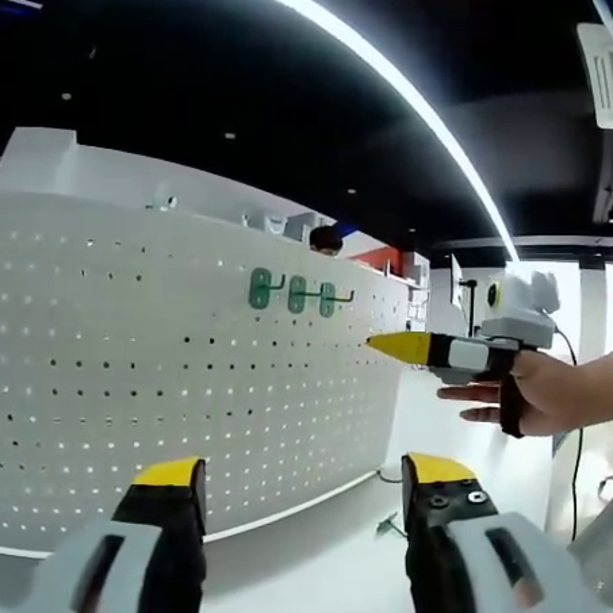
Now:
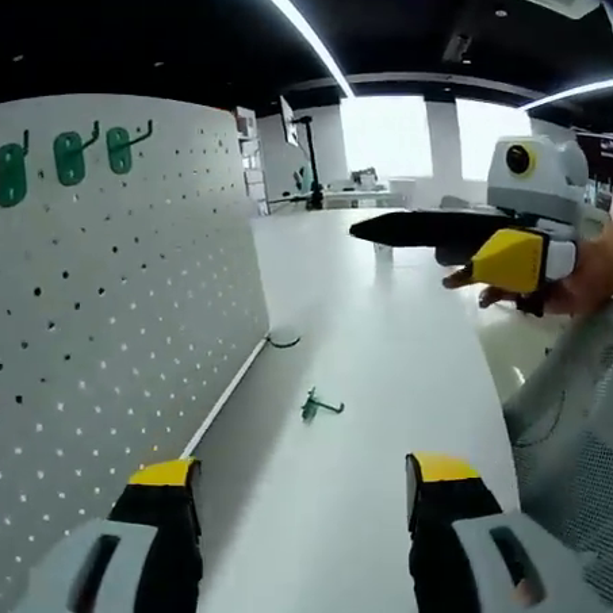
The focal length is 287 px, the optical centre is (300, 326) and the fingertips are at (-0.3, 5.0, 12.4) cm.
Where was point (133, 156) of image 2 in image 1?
[335, 307]
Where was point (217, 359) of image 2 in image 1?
[324, 471]
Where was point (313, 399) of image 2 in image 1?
[391, 521]
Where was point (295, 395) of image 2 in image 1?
[378, 516]
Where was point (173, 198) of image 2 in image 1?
[352, 344]
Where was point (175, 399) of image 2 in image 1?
[280, 481]
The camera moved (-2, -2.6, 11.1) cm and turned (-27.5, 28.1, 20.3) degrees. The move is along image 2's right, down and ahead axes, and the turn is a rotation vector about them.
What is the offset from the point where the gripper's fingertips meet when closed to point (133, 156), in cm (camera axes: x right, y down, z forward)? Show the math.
Same point in image 1: (335, 307)
Lens distortion: too large to triangulate
Estimated depth: about 18.6 cm
Right of the camera: about -14.6 cm
Down from the camera: about -14.9 cm
Offset = (right, down, depth) - fingertips = (-14.6, -14.9, 18.6) - (-0.3, 5.0, 12.4) = (-14.3, -19.9, 6.2) cm
Would the fingertips close on that exact spot? no
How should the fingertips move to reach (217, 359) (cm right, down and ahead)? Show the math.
Same point in image 1: (324, 471)
Lens distortion: too large to triangulate
Estimated depth: about 34.9 cm
Right of the camera: about -10.5 cm
Down from the camera: about 4.1 cm
Offset = (right, down, depth) - fingertips = (-10.5, 4.1, 34.9) - (-0.3, 5.0, 12.4) = (-10.2, -0.9, 22.5) cm
Would the fingertips close on that exact spot? no
